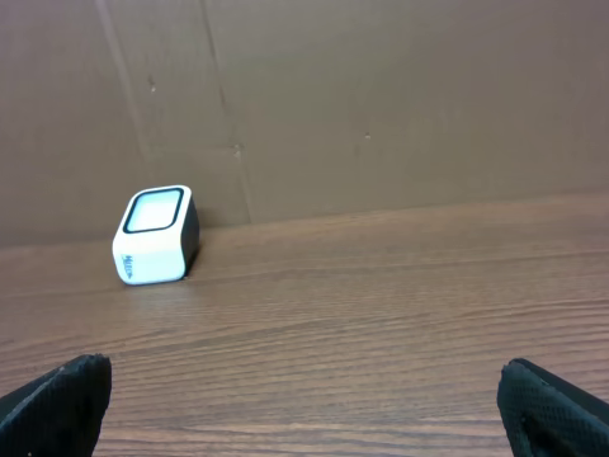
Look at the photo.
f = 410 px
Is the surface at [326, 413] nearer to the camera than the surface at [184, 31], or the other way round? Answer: The surface at [326, 413]
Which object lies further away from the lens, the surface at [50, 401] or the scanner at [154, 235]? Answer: The scanner at [154, 235]
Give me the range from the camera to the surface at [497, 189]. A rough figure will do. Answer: Approx. 60 cm
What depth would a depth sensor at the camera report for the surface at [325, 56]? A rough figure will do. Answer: Approx. 54 cm
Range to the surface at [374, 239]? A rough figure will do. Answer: Approx. 55 cm
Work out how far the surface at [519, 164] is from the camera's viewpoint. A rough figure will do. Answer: Approx. 58 cm
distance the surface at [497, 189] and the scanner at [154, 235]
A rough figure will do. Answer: Approx. 48 cm
